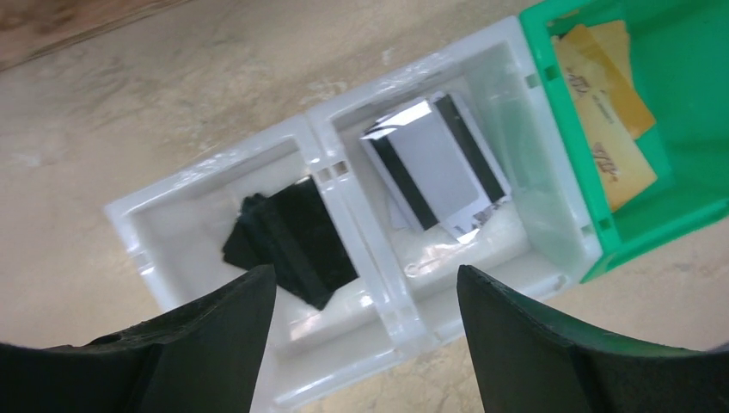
Operator: how far left-right is the tan credit card located at <626, 172> relative to the hand
In inches, please. A rough figure will do.
Robot: right by 8
Operator: How far is the tan credit card located at <626, 172> beyond where the jaws currently end, along the gripper axis? In inches, please. A rough figure will do. Just the number.
Robot: 5
